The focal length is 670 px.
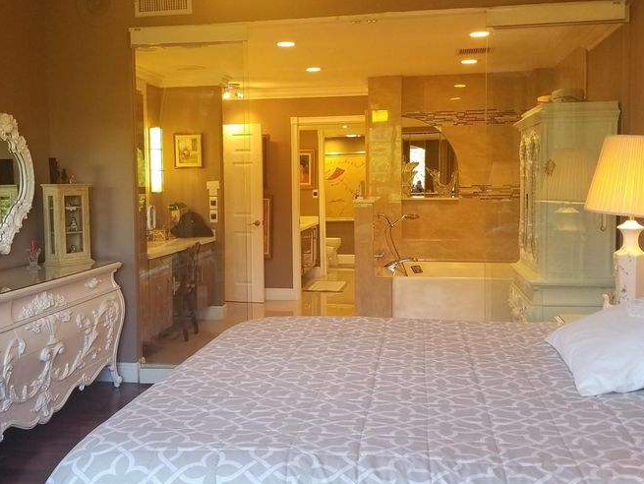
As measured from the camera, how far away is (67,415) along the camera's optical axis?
3.83 meters

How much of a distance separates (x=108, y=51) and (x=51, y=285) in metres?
1.70

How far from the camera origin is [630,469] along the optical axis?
156cm

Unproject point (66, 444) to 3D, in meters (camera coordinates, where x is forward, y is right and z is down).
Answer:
(3.41, -1.32, 1.04)

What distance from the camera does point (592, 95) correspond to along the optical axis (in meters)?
4.17

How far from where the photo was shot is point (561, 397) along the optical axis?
79.8 inches

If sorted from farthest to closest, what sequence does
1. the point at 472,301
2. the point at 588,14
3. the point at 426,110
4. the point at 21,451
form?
the point at 426,110 > the point at 472,301 > the point at 588,14 > the point at 21,451

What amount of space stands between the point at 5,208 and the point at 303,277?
18.4ft

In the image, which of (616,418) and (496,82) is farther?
(496,82)

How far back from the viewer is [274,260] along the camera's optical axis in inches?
316

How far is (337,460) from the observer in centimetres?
158

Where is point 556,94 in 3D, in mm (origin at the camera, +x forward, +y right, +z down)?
(4198, 1421, -901)

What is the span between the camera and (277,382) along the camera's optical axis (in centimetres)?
214

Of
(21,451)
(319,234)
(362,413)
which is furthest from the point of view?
(319,234)

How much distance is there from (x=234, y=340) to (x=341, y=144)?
8.53 metres

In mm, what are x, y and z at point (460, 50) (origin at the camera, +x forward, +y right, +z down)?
(5810, 1182, -1642)

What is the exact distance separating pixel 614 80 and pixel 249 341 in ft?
9.13

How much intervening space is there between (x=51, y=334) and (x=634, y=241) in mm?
2979

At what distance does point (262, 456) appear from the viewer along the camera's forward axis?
1.59 metres

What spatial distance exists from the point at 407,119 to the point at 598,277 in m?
3.50

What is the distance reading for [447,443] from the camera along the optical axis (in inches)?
65.7

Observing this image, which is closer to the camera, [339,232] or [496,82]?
[496,82]

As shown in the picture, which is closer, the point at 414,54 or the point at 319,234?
the point at 414,54
